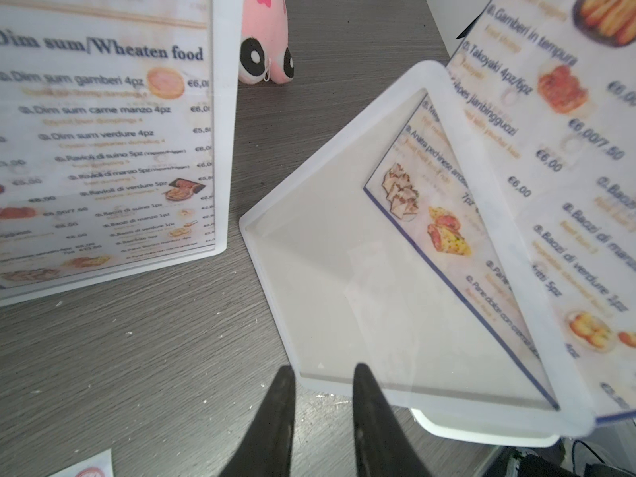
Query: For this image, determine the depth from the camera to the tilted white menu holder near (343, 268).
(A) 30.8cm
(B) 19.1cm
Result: (B)
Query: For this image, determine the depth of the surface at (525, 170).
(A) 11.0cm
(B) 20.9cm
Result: (A)
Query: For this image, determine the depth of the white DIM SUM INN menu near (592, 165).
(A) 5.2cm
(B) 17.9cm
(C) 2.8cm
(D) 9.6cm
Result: (D)
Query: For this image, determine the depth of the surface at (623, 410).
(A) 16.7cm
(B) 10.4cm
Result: (B)
